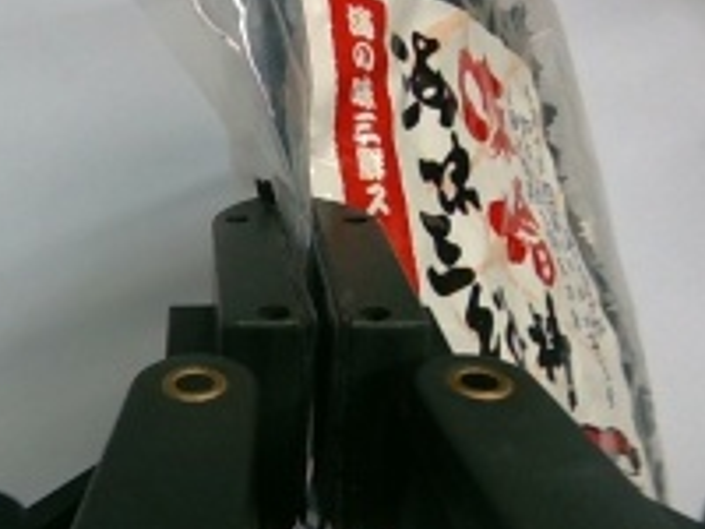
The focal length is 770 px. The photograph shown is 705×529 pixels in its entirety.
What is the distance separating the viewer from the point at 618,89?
348mm

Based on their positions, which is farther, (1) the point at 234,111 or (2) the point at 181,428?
(1) the point at 234,111

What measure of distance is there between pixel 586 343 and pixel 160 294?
106 millimetres

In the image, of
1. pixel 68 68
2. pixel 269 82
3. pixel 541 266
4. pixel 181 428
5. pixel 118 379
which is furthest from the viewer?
pixel 68 68

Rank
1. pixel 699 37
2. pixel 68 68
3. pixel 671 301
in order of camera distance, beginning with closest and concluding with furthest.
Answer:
pixel 68 68, pixel 671 301, pixel 699 37

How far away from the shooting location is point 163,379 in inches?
3.01

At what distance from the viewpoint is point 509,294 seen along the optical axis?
148 mm

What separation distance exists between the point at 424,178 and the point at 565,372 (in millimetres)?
47

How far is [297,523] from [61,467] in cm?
9.7

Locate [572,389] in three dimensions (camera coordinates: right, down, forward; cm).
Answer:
(4.1, 2.4, 15.2)

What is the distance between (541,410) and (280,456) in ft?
0.10

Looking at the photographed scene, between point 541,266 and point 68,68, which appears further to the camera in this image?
point 68,68

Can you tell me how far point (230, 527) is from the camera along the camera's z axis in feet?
0.19

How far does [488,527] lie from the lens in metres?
0.07

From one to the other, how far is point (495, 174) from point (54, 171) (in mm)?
120

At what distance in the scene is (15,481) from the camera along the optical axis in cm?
16.0

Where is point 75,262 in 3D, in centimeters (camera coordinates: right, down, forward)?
(-7.3, -0.1, 19.4)

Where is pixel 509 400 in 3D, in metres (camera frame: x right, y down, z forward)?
(0.015, 0.014, 0.079)

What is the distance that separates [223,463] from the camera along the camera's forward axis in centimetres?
6.6

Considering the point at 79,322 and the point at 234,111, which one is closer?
the point at 234,111

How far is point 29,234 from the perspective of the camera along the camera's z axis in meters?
0.19

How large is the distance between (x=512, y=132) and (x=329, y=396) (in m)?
0.10

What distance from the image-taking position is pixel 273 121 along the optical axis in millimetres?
113
